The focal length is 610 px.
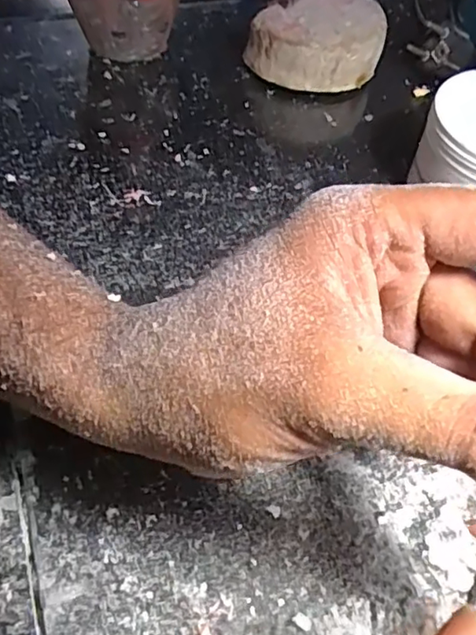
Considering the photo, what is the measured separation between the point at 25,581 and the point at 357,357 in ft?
0.520

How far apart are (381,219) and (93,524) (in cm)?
16.1

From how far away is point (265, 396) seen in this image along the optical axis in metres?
0.146

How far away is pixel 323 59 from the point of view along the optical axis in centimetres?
38.3

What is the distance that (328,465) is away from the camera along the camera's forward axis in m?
0.255

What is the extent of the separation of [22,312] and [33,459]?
3.32 inches

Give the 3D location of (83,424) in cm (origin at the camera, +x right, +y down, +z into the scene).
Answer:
(-4.5, 3.1, 17.9)

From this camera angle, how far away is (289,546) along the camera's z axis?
0.773 feet

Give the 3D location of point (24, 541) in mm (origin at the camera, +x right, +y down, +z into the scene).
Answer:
(-80, 84, 233)

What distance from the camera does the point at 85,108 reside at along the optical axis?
1.259 ft

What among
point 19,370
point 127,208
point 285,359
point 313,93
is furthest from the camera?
point 313,93

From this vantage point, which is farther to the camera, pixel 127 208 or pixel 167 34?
pixel 167 34

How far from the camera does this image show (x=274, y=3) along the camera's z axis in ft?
1.334

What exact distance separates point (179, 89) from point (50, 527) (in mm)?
291

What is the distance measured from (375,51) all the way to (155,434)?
33.0cm

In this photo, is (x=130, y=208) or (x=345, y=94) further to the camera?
(x=345, y=94)

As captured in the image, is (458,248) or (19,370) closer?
(458,248)

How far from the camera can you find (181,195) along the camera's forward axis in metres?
0.344

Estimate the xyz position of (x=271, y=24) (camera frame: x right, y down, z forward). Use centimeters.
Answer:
(2.2, -19.2, 39.0)

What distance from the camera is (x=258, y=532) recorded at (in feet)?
0.781

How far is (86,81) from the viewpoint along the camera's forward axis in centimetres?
39.9

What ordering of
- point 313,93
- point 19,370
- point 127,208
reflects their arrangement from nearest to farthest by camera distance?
point 19,370 → point 127,208 → point 313,93
